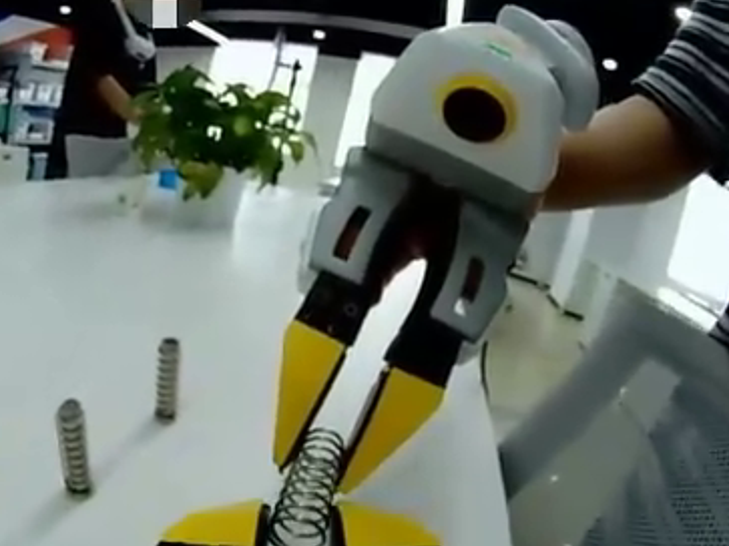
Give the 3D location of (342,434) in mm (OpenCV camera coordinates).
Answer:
(-14, 114, 285)

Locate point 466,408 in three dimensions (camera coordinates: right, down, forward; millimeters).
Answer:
(97, 123, 370)

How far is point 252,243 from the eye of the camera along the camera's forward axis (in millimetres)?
771

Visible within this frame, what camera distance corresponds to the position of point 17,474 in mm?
150

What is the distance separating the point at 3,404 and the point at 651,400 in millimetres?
447

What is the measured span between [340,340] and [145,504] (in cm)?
14.3

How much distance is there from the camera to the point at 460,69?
0.129m

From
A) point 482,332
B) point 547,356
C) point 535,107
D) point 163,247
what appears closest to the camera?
point 535,107

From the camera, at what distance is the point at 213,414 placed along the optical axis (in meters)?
0.266

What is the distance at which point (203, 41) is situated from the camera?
4723 mm

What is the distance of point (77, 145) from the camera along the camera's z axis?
43.77 inches

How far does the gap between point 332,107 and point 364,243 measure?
528.0 cm

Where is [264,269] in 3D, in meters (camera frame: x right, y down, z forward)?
(-0.151, -0.005, 0.626)

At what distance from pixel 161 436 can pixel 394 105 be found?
0.228 metres

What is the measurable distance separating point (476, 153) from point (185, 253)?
559 mm

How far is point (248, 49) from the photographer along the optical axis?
486.1 centimetres

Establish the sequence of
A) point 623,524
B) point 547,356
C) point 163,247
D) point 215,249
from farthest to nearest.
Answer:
point 547,356 > point 215,249 > point 163,247 > point 623,524

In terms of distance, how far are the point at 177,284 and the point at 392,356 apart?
1.346 feet

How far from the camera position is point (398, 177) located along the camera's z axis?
175mm

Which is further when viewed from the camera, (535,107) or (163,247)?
(163,247)

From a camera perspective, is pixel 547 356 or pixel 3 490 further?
pixel 547 356

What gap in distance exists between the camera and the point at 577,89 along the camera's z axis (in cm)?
14.0

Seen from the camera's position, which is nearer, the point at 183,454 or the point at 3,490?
the point at 3,490
